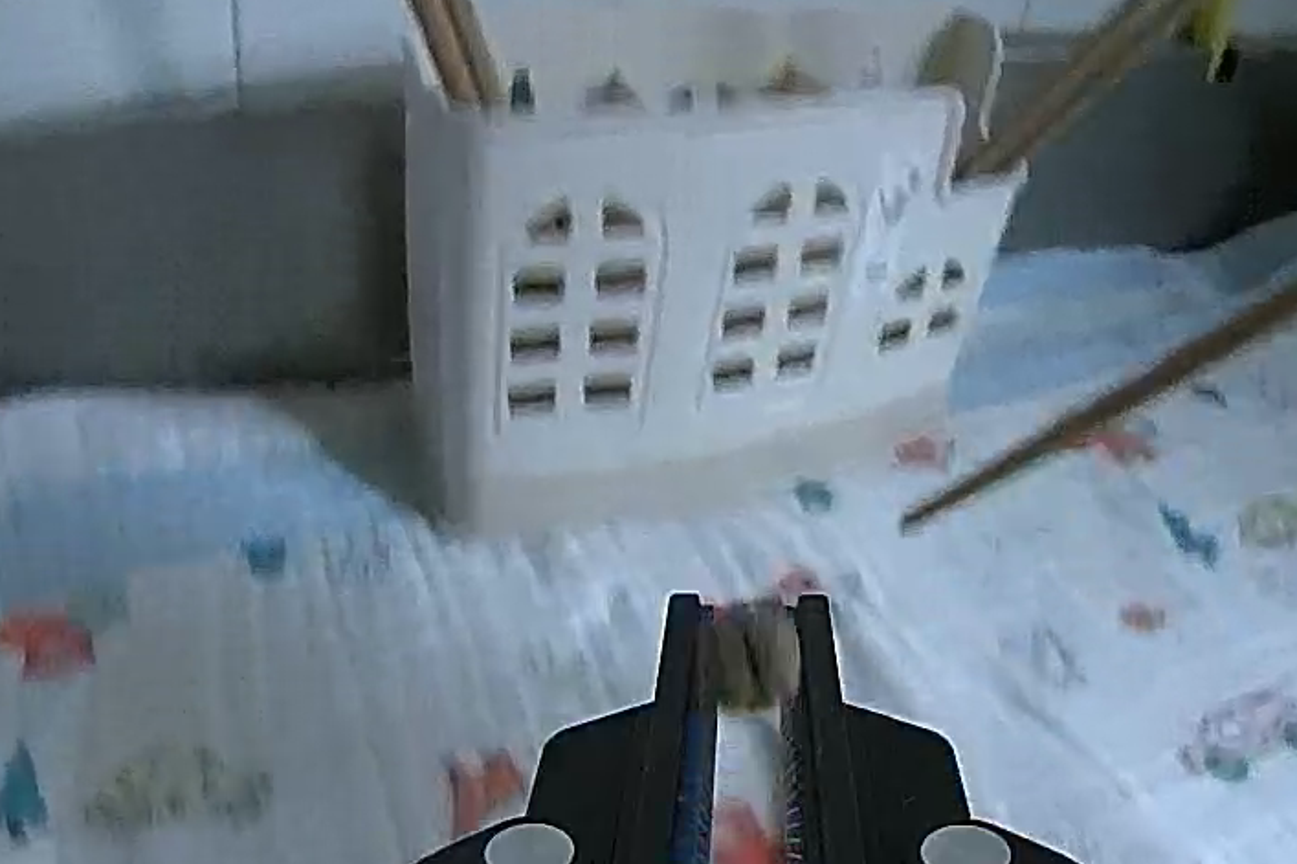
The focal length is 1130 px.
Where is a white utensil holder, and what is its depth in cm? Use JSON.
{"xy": [707, 288], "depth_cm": 31.4}
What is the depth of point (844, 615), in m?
0.33
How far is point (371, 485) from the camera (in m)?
0.35
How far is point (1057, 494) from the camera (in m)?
0.39
